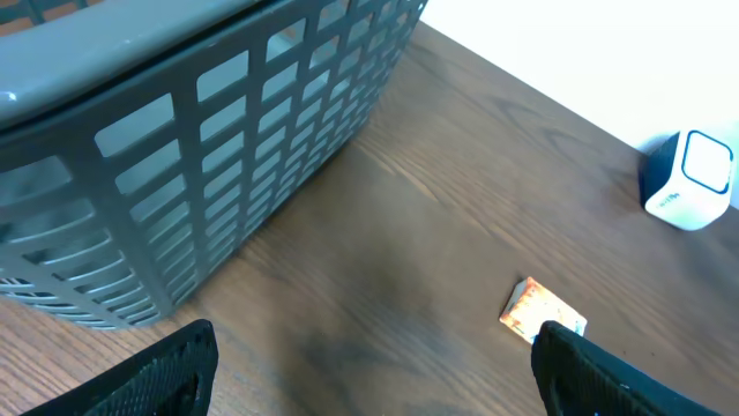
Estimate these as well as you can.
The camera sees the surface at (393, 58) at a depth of thirty-three centimetres.
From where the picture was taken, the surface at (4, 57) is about seven centimetres away.
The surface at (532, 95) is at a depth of sixty-one centimetres.
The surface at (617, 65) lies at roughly fifty-four centimetres from the camera.
